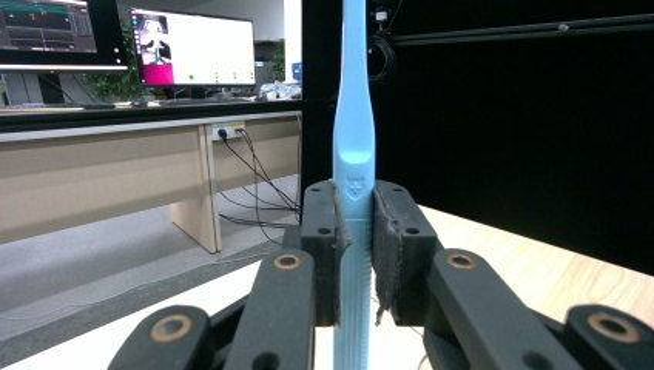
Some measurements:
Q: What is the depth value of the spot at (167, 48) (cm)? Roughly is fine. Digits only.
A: 159
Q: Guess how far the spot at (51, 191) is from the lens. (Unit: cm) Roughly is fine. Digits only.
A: 122
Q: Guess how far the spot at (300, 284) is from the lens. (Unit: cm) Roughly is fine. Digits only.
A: 6
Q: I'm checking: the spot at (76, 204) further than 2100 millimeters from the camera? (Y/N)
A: N.
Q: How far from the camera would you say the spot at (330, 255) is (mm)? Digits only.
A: 78
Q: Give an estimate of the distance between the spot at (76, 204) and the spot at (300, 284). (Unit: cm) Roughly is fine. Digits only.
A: 155
